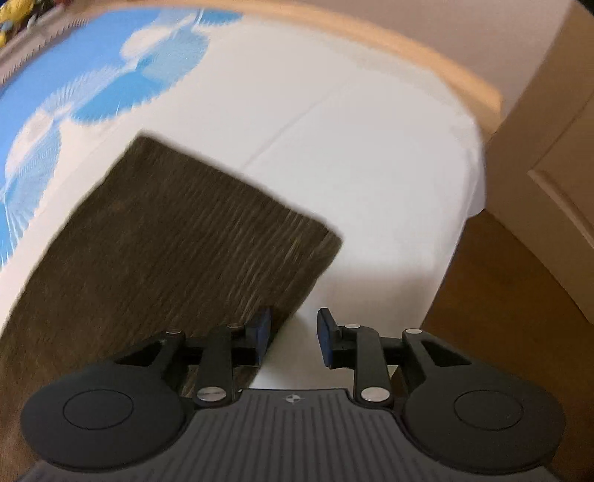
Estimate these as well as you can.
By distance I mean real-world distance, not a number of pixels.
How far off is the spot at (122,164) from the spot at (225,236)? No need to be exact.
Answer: 0.15 metres
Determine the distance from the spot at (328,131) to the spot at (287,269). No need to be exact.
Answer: 0.14 metres
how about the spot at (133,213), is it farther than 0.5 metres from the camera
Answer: nope
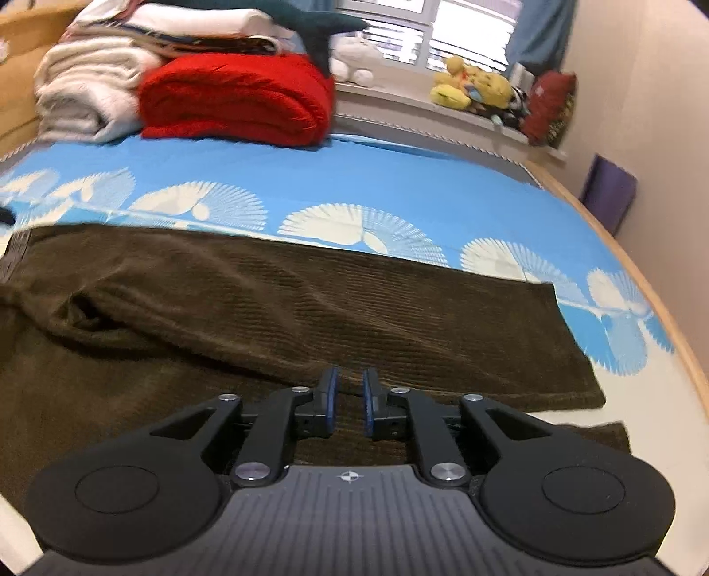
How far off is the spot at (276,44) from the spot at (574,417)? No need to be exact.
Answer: 1.07 metres
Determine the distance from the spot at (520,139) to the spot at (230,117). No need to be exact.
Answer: 1.09 metres
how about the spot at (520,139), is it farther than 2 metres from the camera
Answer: nope
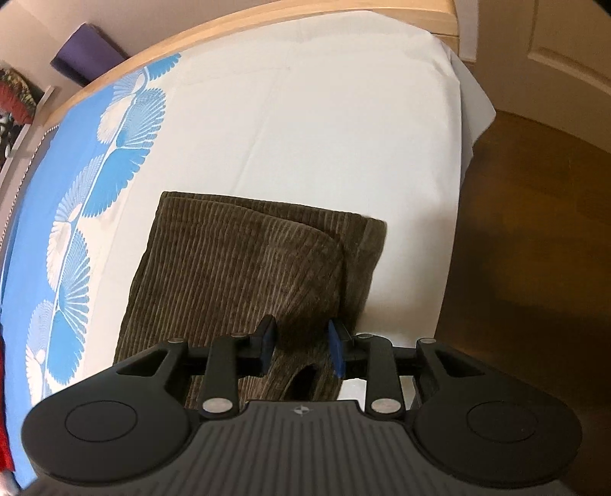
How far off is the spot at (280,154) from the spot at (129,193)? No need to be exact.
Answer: 0.23 metres
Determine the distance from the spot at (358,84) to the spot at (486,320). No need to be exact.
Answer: 0.49 metres
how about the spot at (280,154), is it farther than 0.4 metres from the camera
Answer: nope
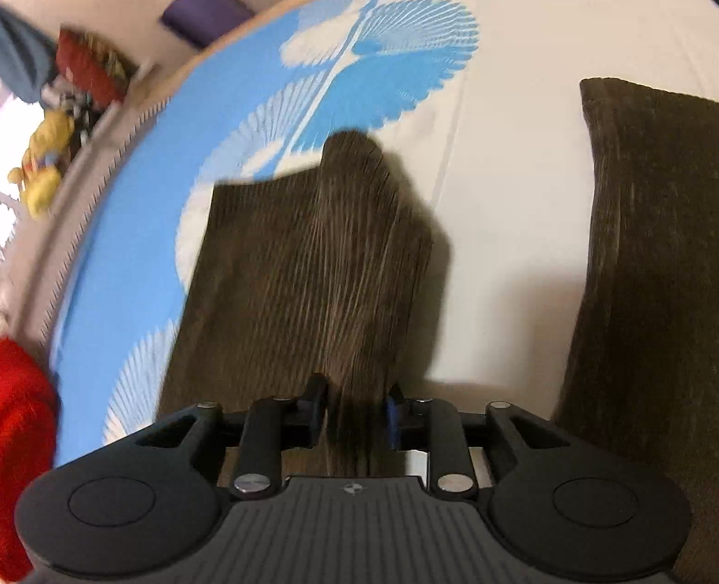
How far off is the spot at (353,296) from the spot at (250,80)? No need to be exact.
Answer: 0.43 metres
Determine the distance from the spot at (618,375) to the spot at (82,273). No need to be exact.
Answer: 0.87 metres
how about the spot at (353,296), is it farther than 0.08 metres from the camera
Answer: yep
